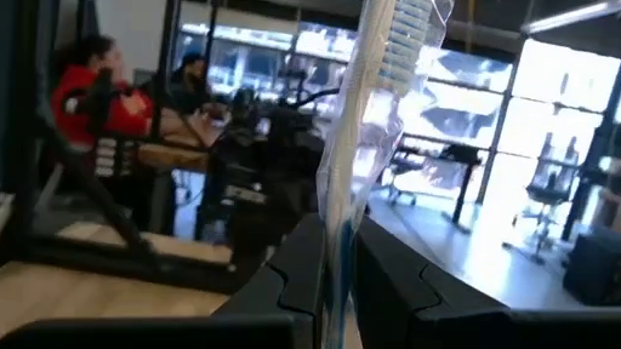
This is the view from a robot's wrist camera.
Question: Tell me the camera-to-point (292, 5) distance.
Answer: 417cm

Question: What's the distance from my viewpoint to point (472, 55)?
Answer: 443cm

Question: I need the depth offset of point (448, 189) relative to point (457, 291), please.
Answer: 442cm

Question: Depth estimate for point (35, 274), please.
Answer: 57cm

